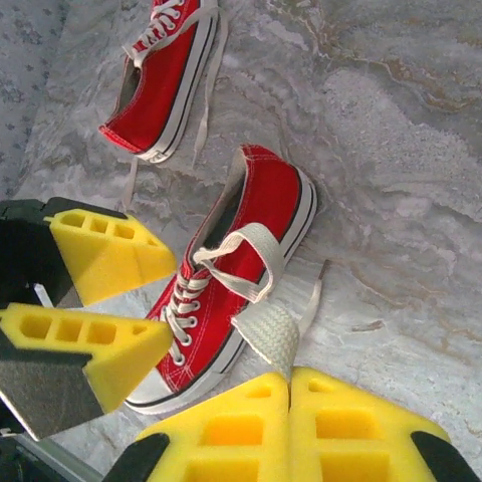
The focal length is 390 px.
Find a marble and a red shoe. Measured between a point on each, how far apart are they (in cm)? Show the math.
Marble: pixel (442, 123), depth ≈ 28.7 cm
Red shoe: pixel (166, 60), depth ≈ 41.7 cm
Difference in the image plane ≈ 26.5 cm
Depth difference = 41.7 - 28.7 = 13.0 cm
Distance = sqrt(difference in the image plane^2 + depth difference^2) = sqrt(26.5^2 + 13.0^2) = 29.5 cm
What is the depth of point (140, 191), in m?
0.46
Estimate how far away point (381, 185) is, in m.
0.30
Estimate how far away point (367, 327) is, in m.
0.28
